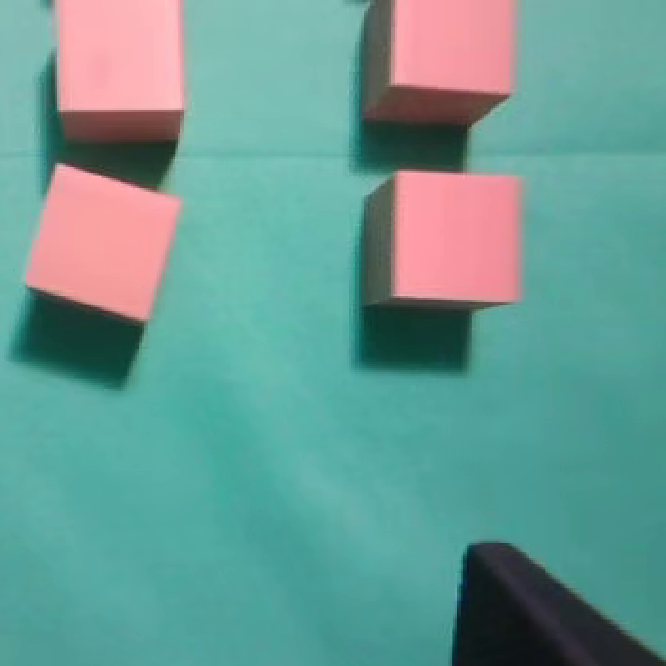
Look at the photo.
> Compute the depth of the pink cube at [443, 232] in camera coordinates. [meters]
0.222 meters
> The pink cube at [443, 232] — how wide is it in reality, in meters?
0.037 meters
